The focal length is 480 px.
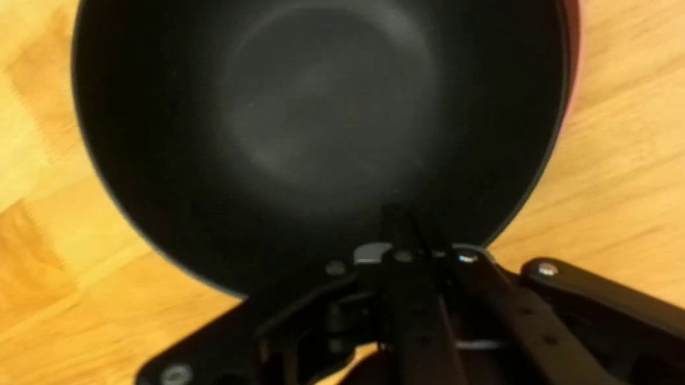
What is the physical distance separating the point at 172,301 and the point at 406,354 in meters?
0.28

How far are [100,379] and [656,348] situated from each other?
1.265 ft

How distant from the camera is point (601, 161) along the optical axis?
0.765ft

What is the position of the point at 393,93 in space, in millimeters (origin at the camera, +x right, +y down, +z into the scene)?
(25, -49, 236)

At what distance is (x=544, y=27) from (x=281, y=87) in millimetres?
122

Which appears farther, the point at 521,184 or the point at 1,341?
the point at 1,341

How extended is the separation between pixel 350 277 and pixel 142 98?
141 millimetres

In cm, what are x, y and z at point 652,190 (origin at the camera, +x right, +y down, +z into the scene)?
(14.5, -0.1, 23.2)

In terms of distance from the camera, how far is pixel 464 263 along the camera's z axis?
126mm

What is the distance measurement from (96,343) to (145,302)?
0.217ft

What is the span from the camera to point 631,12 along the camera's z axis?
0.21m

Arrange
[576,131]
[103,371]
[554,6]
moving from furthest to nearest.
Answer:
[103,371] > [576,131] > [554,6]

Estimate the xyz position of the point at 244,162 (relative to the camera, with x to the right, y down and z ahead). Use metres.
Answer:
(-0.051, -0.015, 0.244)

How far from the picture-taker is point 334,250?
227 mm

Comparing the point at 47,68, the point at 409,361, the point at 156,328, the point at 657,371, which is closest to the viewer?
the point at 409,361

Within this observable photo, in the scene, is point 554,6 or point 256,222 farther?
point 256,222

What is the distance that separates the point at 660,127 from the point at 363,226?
0.462 ft

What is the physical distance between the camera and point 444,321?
95 mm

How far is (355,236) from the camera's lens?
0.23 metres

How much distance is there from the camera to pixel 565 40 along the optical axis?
17.2 cm

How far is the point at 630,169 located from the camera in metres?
0.23

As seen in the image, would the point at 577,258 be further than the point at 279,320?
Yes

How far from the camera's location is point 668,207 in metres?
0.23
